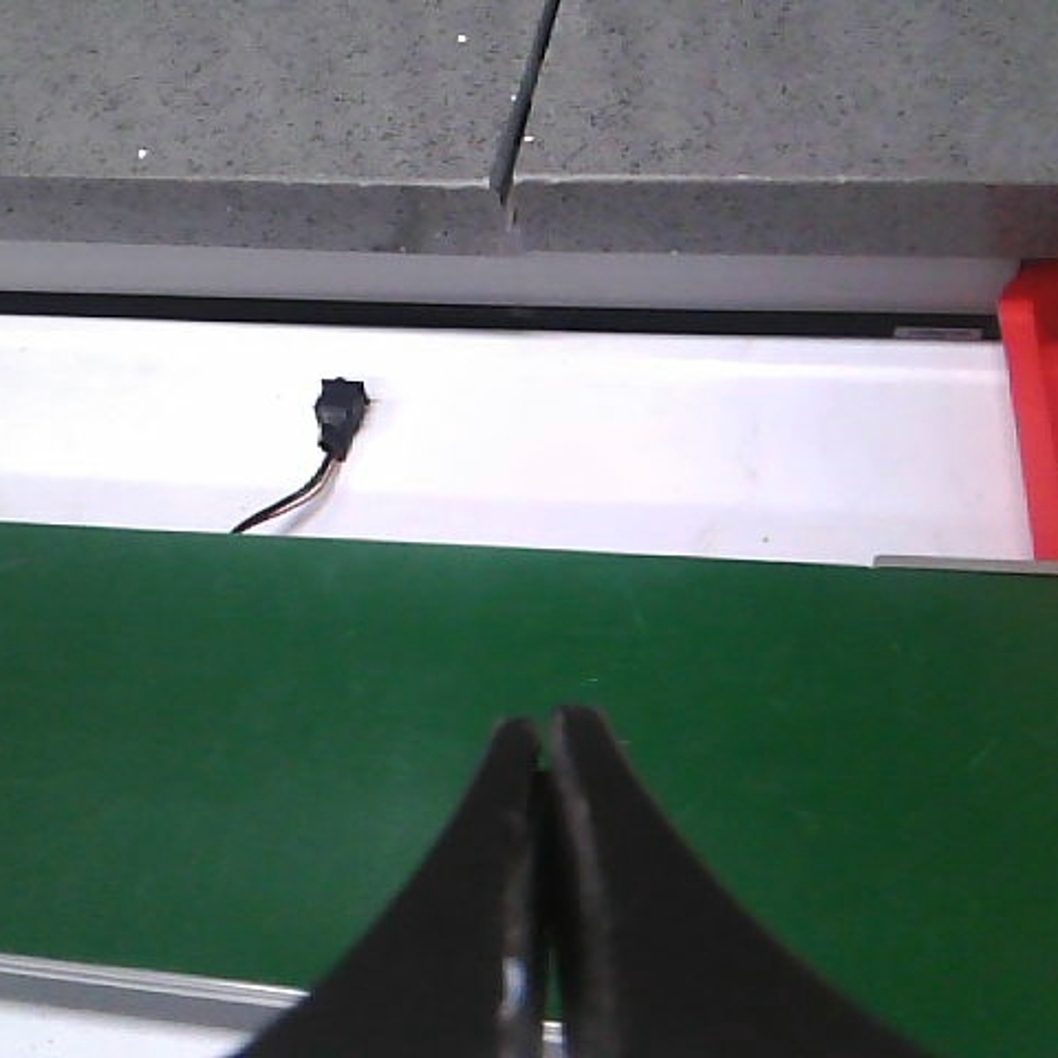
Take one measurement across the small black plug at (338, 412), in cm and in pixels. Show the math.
True span ≈ 3.7 cm
Edges: (327, 453), (348, 381)
Span in pixels = √((348 - 327)² + (453 - 381)²) = 75 px
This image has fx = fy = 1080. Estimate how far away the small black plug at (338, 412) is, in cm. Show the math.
Distance from the camera = focal length · true span / span in pixels = 1080 · 3.7 / 75 = 53.3 cm
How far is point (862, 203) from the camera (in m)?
0.442
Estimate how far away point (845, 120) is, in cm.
46.0
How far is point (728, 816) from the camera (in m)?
0.314
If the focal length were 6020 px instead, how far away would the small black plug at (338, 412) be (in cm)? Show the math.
Distance from the camera = focal length · true span / span in pixels = 6020 · 3.7 / 75 = 297.0 cm
